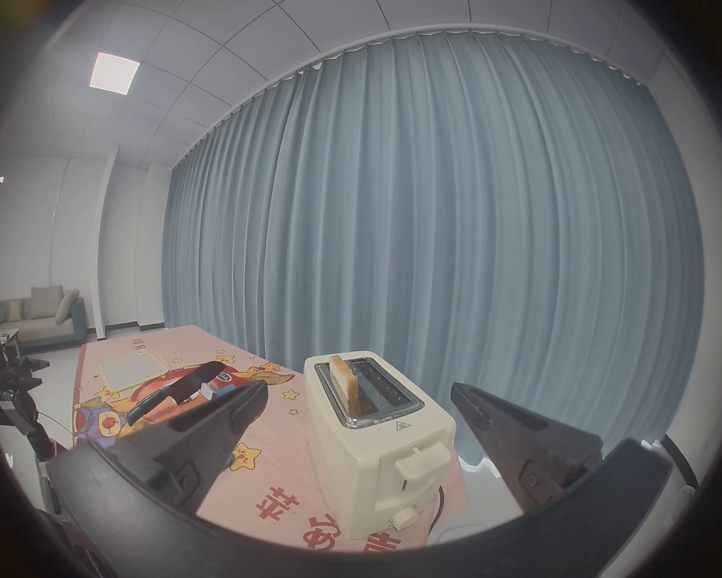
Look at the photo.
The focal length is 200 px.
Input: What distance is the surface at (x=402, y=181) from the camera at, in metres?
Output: around 0.860 metres
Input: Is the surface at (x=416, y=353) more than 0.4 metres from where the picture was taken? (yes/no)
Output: yes
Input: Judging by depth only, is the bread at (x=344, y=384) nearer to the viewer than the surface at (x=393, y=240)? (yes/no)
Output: yes
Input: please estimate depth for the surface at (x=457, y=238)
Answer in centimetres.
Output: around 79.8 centimetres
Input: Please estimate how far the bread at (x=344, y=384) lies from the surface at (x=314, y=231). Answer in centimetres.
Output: around 106.4 centimetres
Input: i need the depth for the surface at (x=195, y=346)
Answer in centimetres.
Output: around 59.5 centimetres
